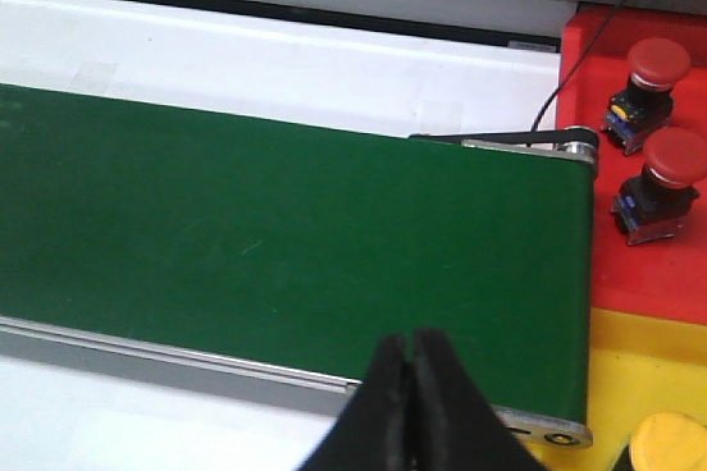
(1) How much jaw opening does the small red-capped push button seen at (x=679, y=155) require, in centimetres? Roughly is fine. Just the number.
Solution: 4
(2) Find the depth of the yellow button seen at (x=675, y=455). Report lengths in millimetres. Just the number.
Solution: 265
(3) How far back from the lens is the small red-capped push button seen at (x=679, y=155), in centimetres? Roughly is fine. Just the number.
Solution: 35
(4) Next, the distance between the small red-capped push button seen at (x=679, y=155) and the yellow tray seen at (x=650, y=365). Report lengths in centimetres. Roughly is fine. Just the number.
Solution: 12
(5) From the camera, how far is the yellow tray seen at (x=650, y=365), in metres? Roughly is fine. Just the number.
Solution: 0.37
